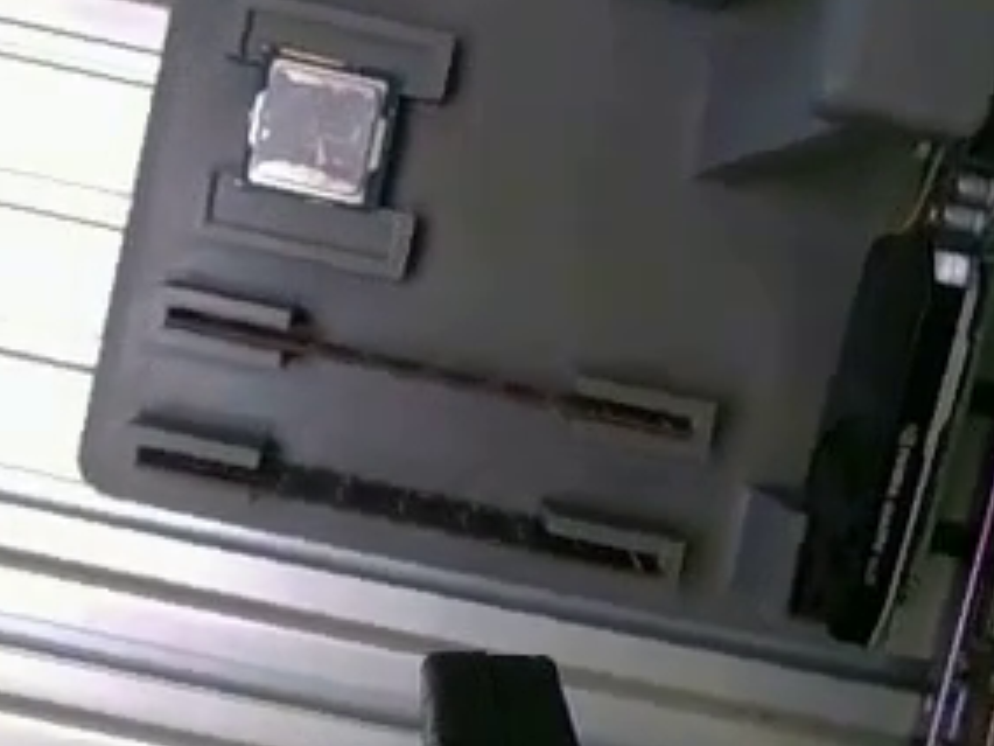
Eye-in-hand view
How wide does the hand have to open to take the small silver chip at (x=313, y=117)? For the small silver chip at (x=313, y=117), the width is 1.3 inches.
